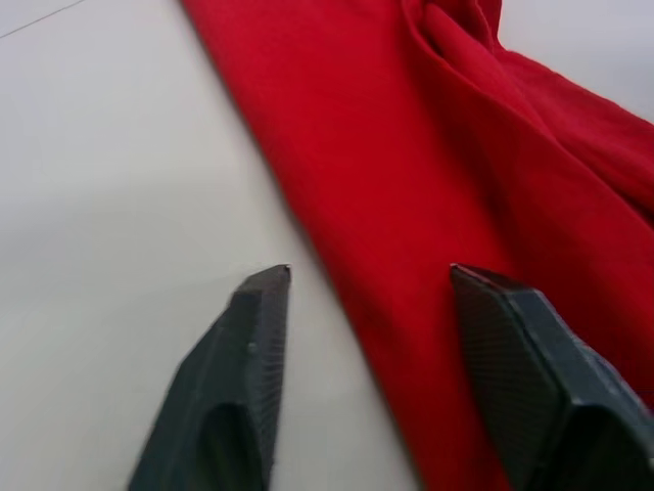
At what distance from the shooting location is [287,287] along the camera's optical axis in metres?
0.099

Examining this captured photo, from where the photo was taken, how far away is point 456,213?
10.7 centimetres

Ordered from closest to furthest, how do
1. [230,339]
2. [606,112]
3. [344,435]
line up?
[230,339]
[344,435]
[606,112]

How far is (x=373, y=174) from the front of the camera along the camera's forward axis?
0.364 ft

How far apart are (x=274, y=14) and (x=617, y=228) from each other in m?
0.144

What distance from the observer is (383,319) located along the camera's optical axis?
0.287 ft

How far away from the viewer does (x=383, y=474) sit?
0.086 m

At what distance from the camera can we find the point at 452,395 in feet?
0.264

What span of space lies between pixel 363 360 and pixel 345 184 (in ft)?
0.148

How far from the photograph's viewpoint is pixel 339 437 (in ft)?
0.298

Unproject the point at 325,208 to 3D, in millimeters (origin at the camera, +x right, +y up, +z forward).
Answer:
(0, 9, 102)

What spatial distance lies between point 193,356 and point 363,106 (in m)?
0.094

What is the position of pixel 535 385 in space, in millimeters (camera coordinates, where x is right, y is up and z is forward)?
(32, -22, 61)

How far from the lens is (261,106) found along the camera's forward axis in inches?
4.82

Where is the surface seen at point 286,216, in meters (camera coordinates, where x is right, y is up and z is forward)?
(-0.012, 0.009, 0.124)

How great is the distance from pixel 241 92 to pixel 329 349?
86mm

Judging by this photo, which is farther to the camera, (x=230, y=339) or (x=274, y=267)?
(x=274, y=267)

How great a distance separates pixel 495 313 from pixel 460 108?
7.2 centimetres

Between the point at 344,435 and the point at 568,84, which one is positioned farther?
the point at 568,84

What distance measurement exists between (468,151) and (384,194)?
30 mm

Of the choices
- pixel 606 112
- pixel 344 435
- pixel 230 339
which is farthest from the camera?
pixel 606 112

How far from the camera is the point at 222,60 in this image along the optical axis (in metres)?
0.145
